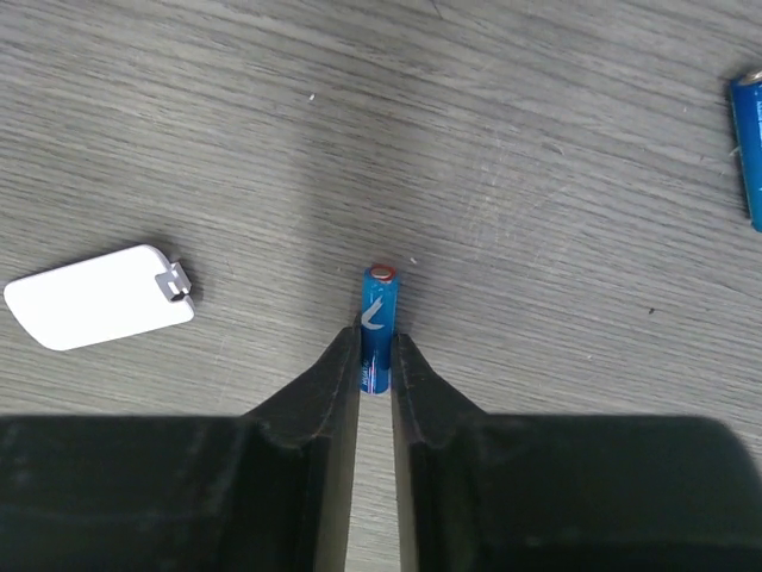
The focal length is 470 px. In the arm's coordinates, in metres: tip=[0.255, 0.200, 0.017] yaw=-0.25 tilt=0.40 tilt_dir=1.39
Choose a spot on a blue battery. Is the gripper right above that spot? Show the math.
Blue battery: pixel (379, 279)
Spot straight below the gripper: (374, 342)
Gap right in the picture: about 0.002 m
Gap up in the picture: about 0.026 m
Picture right, in the arm's axes = (cos(yaw), sin(yaw)) = (cos(-0.25), sin(-0.25)) = (0.969, -0.247)
Picture up, in the arm's axes = (-sin(yaw), cos(yaw)) = (0.247, 0.969)
Move = gap right * picture right + gap up * picture up = 0.002 * (0.969, -0.247) + 0.026 * (0.247, 0.969) = (0.008, 0.025) m
Target = tip + move = (0.255, 0.200) + (0.008, 0.025) = (0.263, 0.225) m
Length of the move = sqrt(0.008^2 + 0.025^2) = 0.026 m
Lined up (within 0.02 m)? 0.026 >= 0.02, so no
